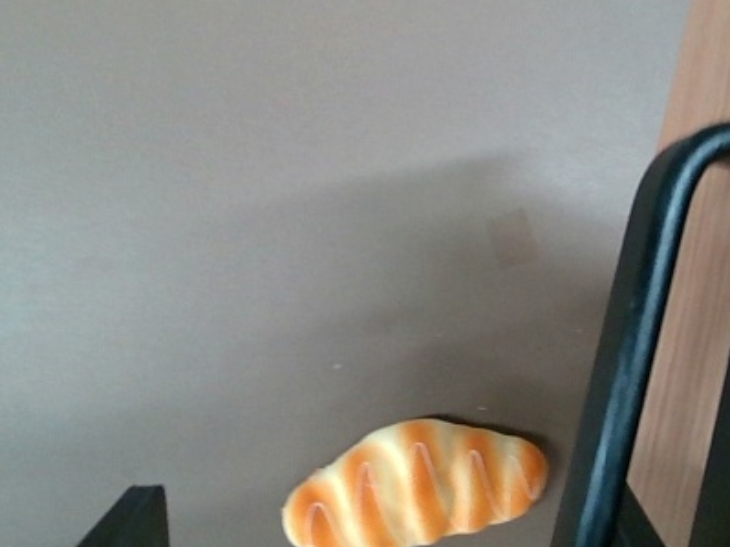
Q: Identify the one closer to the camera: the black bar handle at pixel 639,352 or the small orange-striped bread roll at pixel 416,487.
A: the black bar handle
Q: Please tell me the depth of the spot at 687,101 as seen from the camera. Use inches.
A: 8.3in
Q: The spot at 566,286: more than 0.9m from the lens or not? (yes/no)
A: no
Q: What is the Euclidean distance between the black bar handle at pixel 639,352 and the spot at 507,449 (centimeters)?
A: 25.7cm
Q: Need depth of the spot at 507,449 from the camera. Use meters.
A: 0.361m
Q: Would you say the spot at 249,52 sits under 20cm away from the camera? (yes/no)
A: no
